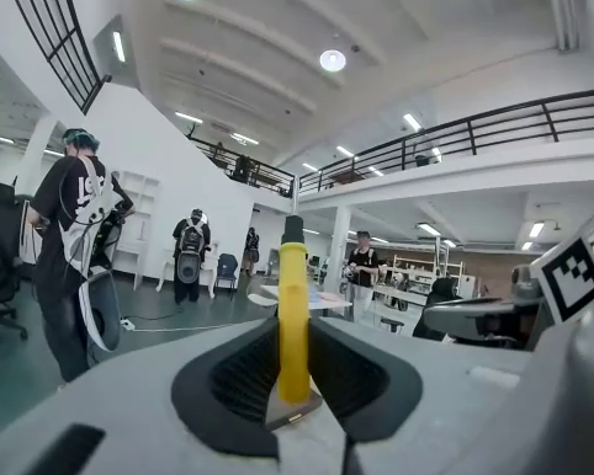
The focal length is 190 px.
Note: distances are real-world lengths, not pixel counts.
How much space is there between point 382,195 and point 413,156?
1.178 m

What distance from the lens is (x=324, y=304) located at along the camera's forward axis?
1631 mm

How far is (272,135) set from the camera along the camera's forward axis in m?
7.498

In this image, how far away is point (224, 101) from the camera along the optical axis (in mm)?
5615

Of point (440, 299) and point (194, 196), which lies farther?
point (194, 196)

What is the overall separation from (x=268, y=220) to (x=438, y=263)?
5.508 m

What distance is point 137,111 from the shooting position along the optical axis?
8.002 ft

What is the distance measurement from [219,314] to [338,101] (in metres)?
6.591

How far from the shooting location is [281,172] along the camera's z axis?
20.431 feet

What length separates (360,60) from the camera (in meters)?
3.772

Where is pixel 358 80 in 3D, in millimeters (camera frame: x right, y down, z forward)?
(1851, -4659, 4339)

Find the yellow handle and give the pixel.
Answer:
(293, 318)

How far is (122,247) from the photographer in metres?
2.439

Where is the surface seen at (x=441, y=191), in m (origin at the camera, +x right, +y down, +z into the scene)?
(2.248, -0.690, 2.414)

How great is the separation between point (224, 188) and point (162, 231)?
1.517 m

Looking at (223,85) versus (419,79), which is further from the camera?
(223,85)

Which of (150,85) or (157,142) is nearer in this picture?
(157,142)

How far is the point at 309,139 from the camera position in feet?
20.829
